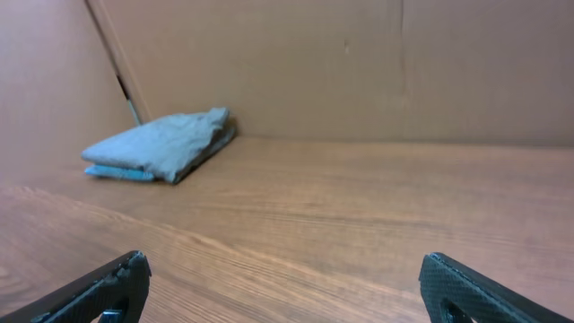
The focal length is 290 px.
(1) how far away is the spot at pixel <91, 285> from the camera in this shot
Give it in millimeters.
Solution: 68 millimeters.
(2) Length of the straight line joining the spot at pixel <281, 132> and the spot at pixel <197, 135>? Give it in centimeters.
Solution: 20.5 centimeters.
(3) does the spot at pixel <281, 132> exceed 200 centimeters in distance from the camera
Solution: No.
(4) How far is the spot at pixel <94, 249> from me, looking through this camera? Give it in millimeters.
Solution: 448 millimeters.
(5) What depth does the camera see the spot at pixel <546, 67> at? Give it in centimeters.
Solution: 44.3 centimeters.
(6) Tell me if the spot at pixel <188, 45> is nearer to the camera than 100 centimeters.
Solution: Yes.
